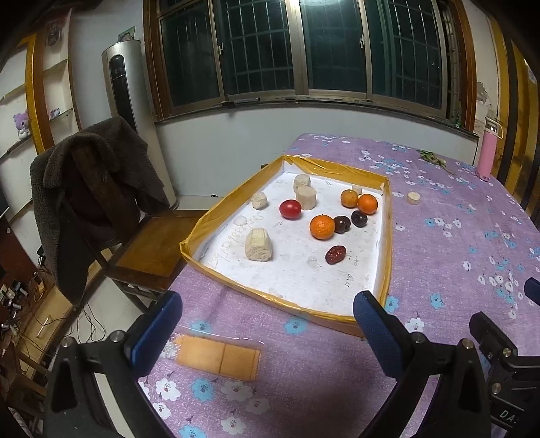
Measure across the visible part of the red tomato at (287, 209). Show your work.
Actual size: about 3.4 cm
Edge pixels: (278, 209), (301, 209)
Size in the image = 301 - 278 = 23 px
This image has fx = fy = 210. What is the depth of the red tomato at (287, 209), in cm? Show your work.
Distance from the camera = focal length * actual size / size in the image = 210 * 3.4 / 23 = 31.0 cm
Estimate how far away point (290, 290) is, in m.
0.218
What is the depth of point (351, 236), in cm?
28.0
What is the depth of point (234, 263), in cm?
25.2
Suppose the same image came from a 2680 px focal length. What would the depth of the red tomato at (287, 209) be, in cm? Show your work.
Distance from the camera = focal length * actual size / size in the image = 2680 * 3.4 / 23 = 396.2 cm
